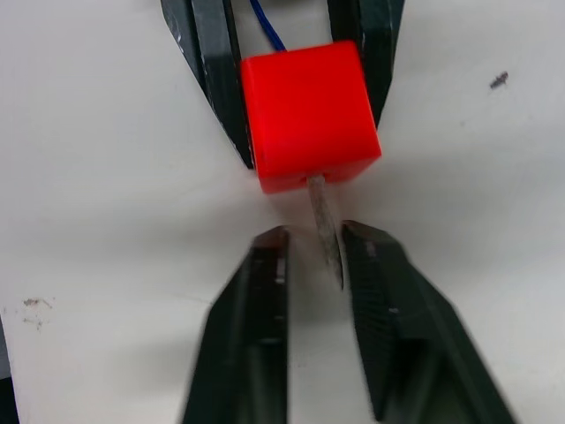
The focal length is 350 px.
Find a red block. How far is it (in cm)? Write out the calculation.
Location: (306, 99)
Opposite edges: (299, 49), (320, 173)
Apparent size = √((320 - 299)² + (173 - 49)²) = 126 px
Real size ≈ 2.9 cm
Distance from the camera = focal length × real size / apparent size = 350 × 2.9 / 126 = 8.1 cm
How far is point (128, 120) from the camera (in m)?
0.105
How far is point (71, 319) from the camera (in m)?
0.099
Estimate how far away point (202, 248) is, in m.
0.102
